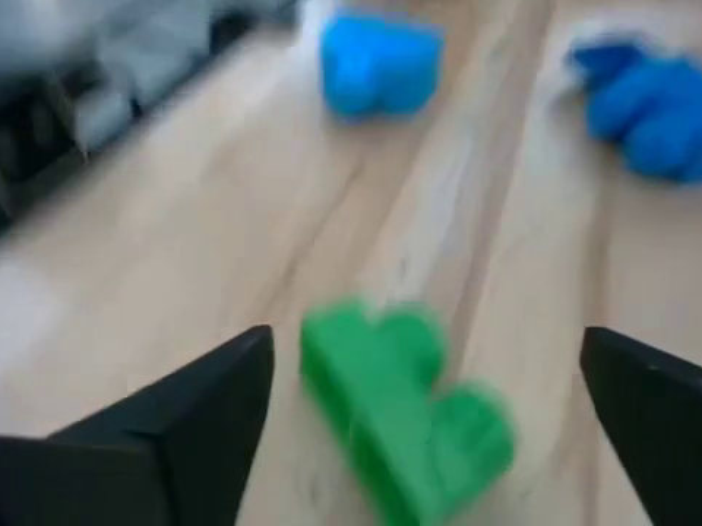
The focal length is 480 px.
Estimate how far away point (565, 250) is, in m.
0.200
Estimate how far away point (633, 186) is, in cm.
23.1
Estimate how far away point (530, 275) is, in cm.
19.1
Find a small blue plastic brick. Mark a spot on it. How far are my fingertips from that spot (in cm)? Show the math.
Where the fingertips would meet: at (434, 346), depth: about 10.9 cm
Small blue plastic brick: at (379, 51), depth: about 24.2 cm
Ahead = object depth - fingertip depth = 24.2 - 10.9 = 13.3 cm
Right of the fingertips: about -1.5 cm
Down from the fingertips: about -12.8 cm
Straight-line distance = sqrt(ahead^2 + right^2 + down^2) = sqrt(13.3^2 + (-1.5)^2 + (-12.8)^2) = 18.5 cm
